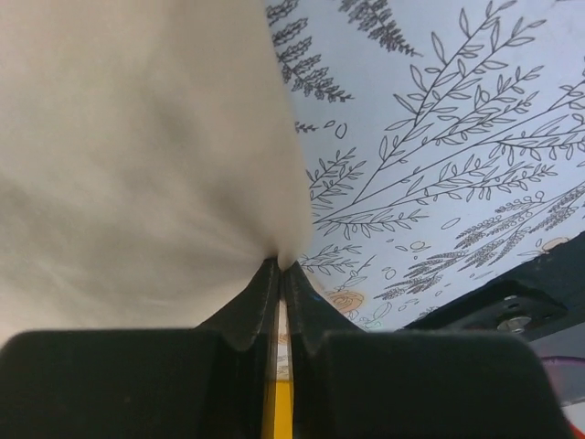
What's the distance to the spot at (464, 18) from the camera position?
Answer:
Roughly 7.9 centimetres
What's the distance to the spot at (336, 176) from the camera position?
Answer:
Roughly 11.4 centimetres
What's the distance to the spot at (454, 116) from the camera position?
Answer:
Roughly 10.0 centimetres
